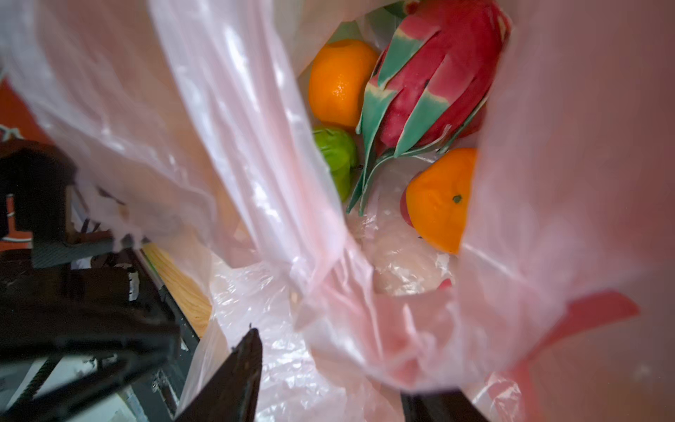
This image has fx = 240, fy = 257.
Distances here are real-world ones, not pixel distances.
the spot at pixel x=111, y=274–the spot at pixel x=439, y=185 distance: 41.1 cm
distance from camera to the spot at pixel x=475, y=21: 14.8 cm
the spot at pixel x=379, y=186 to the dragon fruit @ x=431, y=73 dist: 10.1 cm
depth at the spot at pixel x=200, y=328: 28.8 cm
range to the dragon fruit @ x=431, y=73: 15.2 cm
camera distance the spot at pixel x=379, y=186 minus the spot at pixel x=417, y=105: 7.0 cm
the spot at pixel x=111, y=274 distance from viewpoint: 31.6 cm
